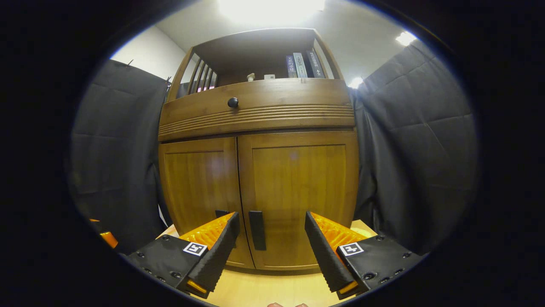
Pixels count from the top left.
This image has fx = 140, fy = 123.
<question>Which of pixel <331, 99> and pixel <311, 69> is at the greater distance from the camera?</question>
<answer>pixel <311, 69></answer>
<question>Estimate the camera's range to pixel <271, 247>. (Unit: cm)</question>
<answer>29.4</answer>
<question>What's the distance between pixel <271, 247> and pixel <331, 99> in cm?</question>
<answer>44.9</answer>
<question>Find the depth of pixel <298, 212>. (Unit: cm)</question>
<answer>28.3</answer>
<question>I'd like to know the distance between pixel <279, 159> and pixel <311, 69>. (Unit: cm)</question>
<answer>42.6</answer>
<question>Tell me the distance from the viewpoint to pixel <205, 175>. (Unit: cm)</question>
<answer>30.0</answer>
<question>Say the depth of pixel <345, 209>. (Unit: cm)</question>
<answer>27.1</answer>
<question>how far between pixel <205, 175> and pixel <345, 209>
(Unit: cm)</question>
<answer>35.1</answer>
